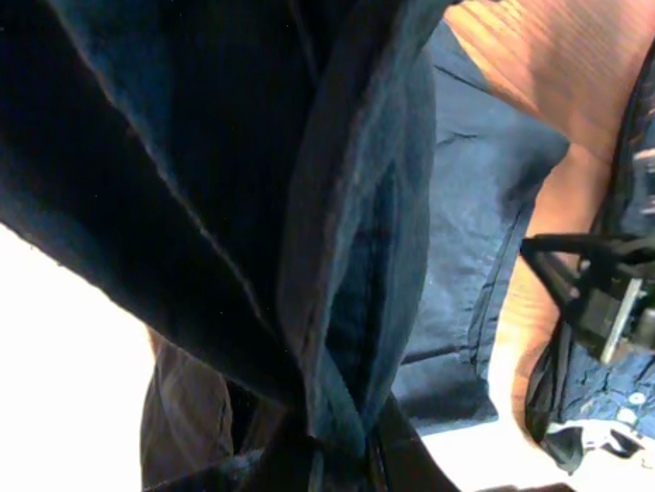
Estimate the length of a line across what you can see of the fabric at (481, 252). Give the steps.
Actual size ≈ 29.0 cm
Edges: (465, 426), (497, 99)
Size in pixels = √((497 - 465)² + (426 - 99)²) = 329 px
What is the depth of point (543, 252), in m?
0.343
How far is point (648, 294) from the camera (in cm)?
27.2
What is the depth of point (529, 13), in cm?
36.0
